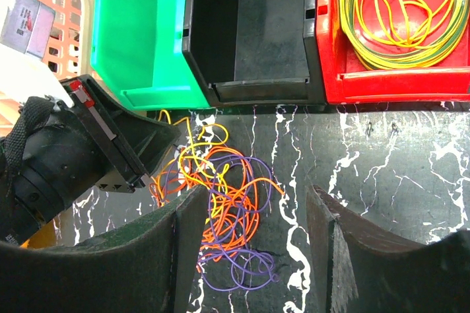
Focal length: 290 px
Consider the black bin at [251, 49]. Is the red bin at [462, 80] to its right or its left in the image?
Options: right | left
right

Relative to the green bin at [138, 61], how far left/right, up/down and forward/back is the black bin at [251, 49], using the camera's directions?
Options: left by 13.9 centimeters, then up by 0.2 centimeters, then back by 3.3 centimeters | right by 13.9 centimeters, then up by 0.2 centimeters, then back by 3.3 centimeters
right by 13.9 centimeters, then up by 0.2 centimeters, then back by 3.3 centimeters

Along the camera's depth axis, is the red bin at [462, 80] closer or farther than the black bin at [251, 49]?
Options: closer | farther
closer

